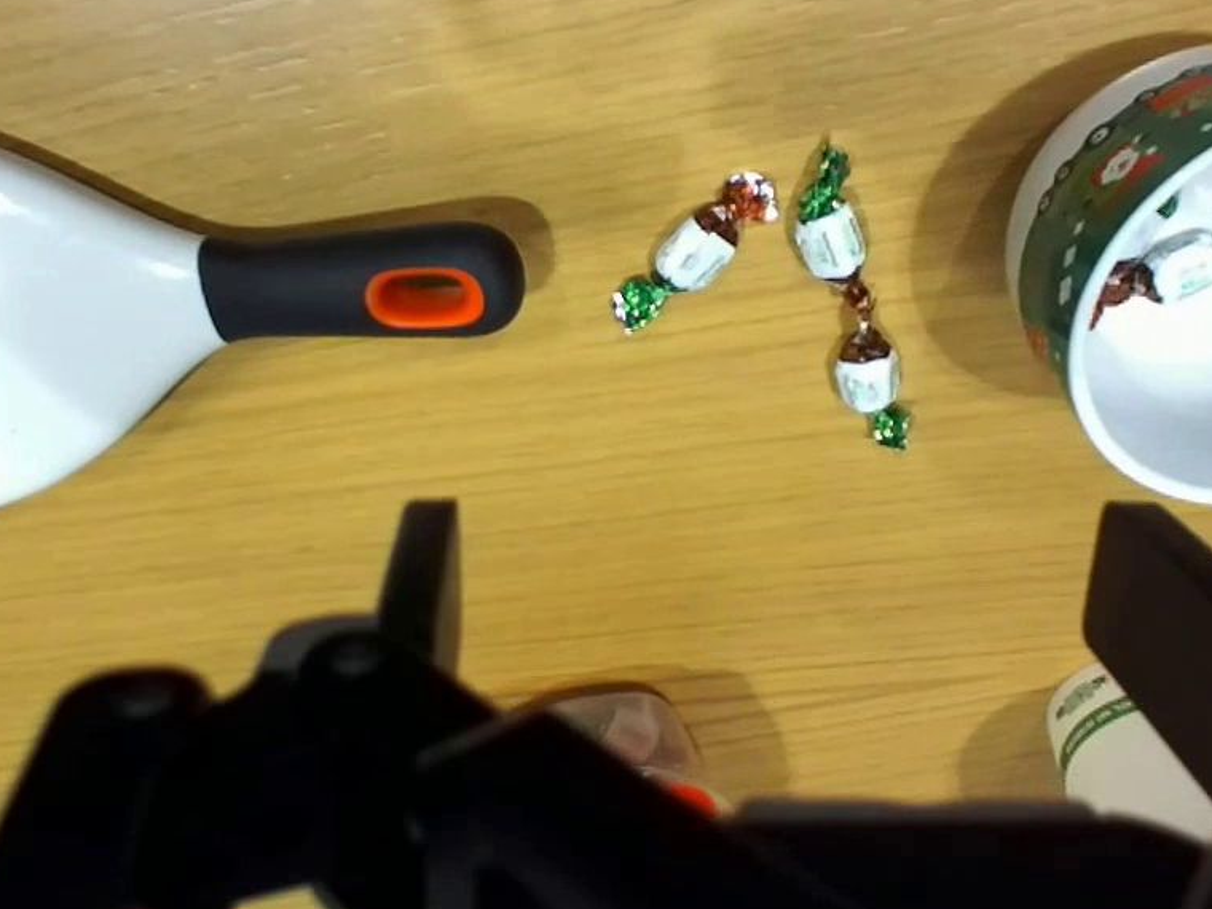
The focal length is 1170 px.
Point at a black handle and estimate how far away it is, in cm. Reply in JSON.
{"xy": [412, 279], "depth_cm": 36.1}
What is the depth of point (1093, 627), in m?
0.159
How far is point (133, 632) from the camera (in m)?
0.476
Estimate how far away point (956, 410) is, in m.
0.418
